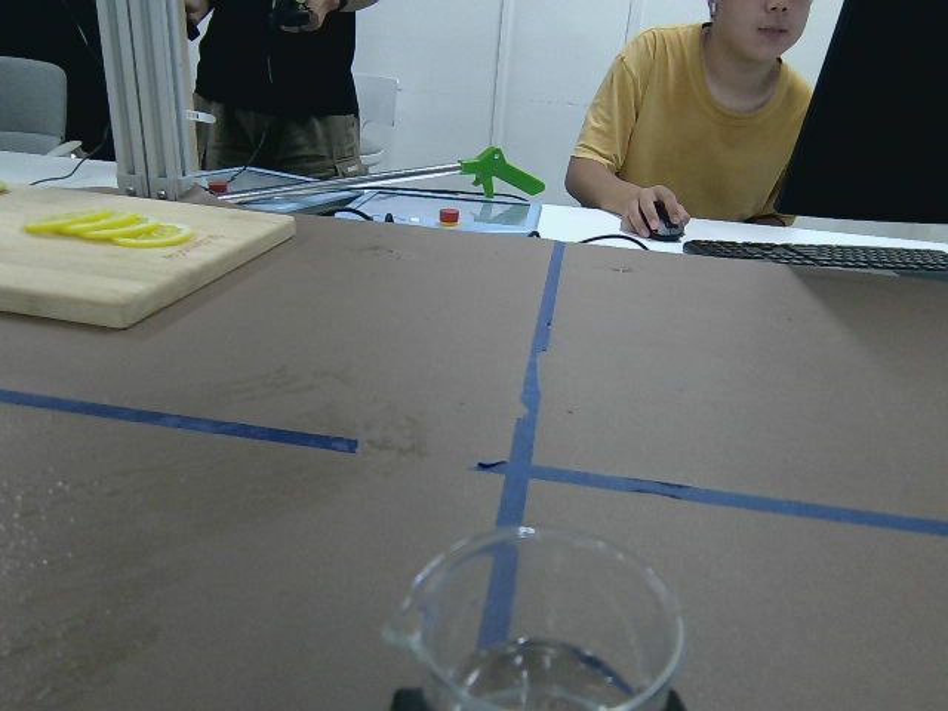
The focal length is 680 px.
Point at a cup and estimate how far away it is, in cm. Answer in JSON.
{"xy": [525, 618], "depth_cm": 20.6}
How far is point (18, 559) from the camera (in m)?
0.225
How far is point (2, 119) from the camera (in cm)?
238.9
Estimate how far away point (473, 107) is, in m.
2.422
